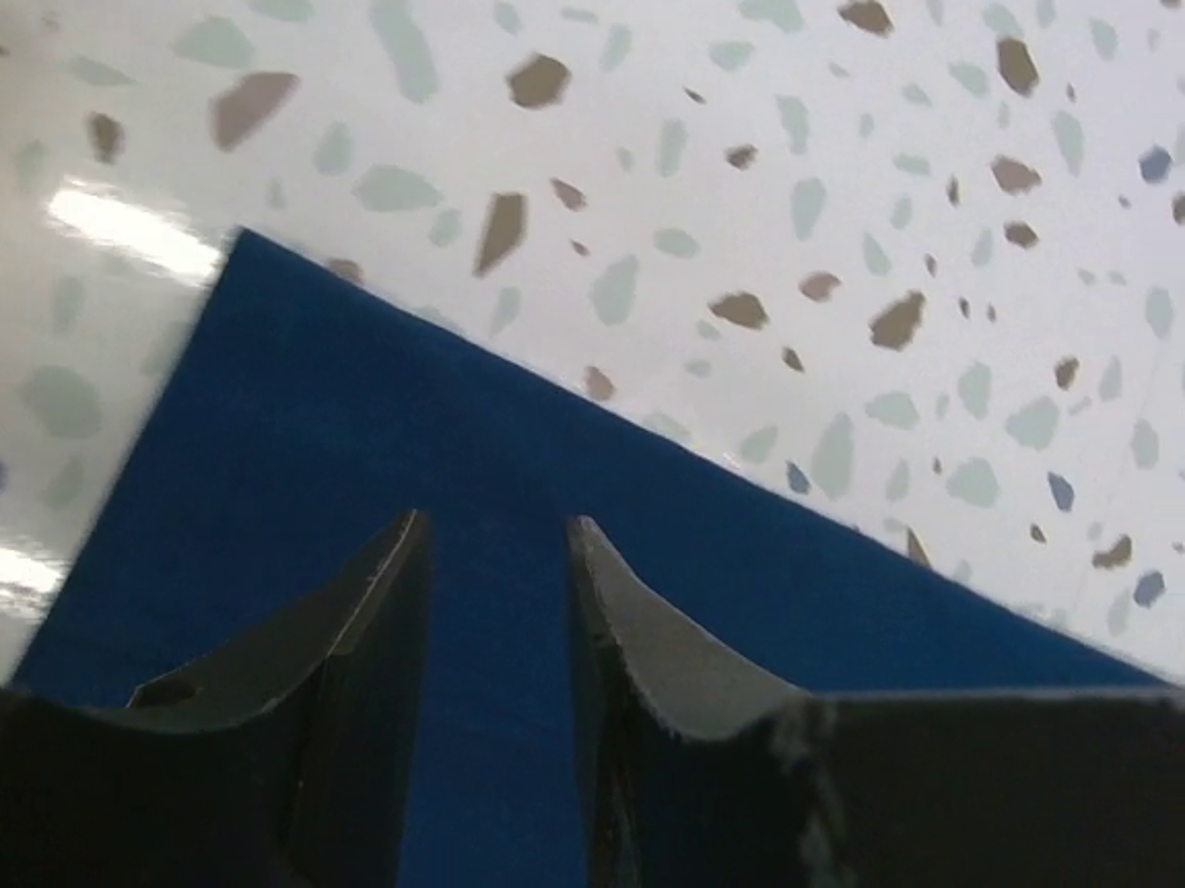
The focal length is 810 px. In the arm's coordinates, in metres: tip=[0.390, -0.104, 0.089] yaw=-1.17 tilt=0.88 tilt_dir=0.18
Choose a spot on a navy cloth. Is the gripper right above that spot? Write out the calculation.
Navy cloth: at (316, 413)
Where the gripper would land: (435, 490)
Gap right in the image ~ -0.032 m
Gap up in the image ~ 0.021 m
Image right, in the arm's axes = (cos(yaw), sin(yaw)) = (cos(-1.17), sin(-1.17)) = (0.390, -0.921)
Image up, in the arm's axes = (-sin(yaw), cos(yaw)) = (0.921, 0.390)
Move = gap right * image right + gap up * image up = -0.032 * (0.390, -0.921) + 0.021 * (0.921, 0.390) = (0.007, 0.038) m
Target = tip + move = (0.390, -0.104) + (0.007, 0.038) = (0.397, -0.066) m
Length of the move = sqrt(0.007**2 + 0.038**2) = 0.039 m
Lined up (within 0.02 m)? 0.039 >= 0.02, so no
